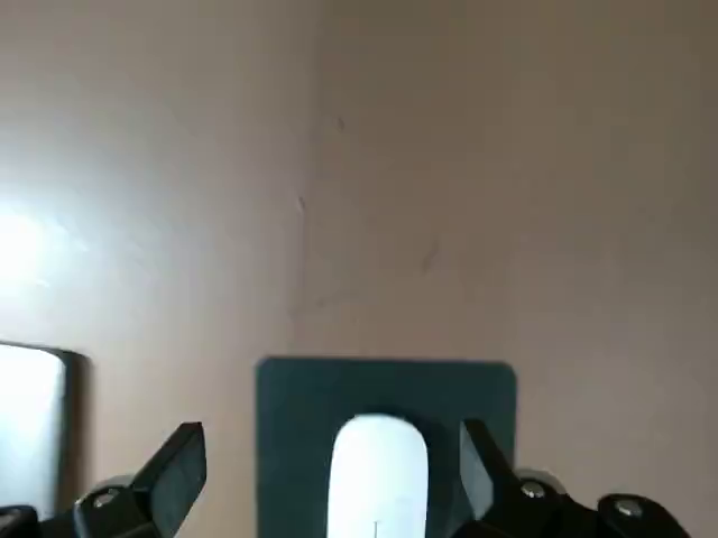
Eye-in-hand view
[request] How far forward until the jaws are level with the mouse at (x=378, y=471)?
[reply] 9.9 cm
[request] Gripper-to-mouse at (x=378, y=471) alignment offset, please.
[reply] Right: 1.9 cm, then down: 8.0 cm
